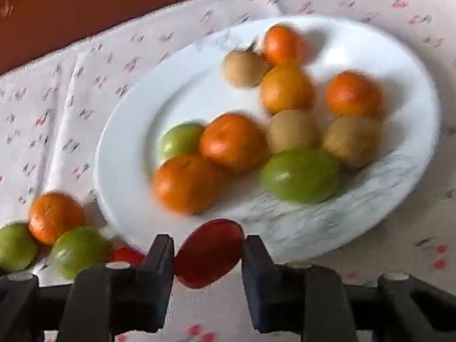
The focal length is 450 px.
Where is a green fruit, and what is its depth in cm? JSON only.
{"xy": [296, 174], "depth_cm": 20.1}
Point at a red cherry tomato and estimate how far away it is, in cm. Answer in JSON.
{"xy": [209, 253], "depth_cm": 14.0}
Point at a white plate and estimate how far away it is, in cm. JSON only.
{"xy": [186, 87], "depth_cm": 31.0}
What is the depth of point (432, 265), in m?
0.17
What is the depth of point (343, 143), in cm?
20.6
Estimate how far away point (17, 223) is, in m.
0.24
